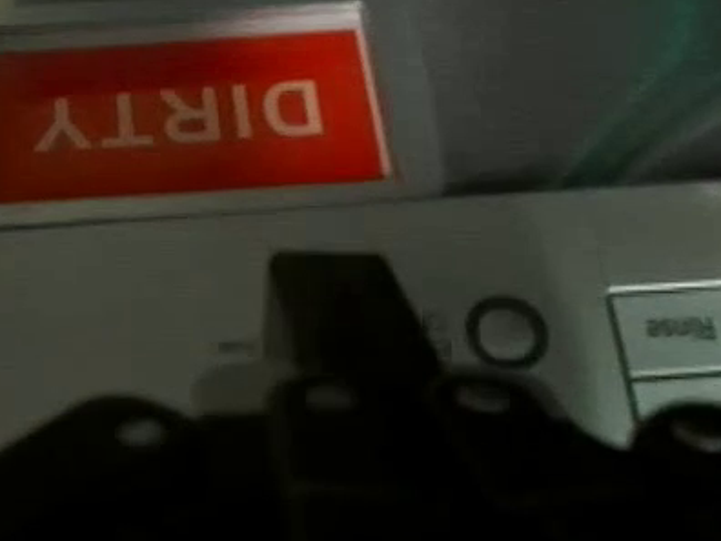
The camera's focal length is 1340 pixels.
the point at x=539, y=232 depth (from camera) (cm): 24
the point at x=578, y=252 depth (from camera) (cm): 24
the point at x=212, y=363 depth (from camera) (cm): 22
the point at x=190, y=155 depth (from camera) (cm): 25
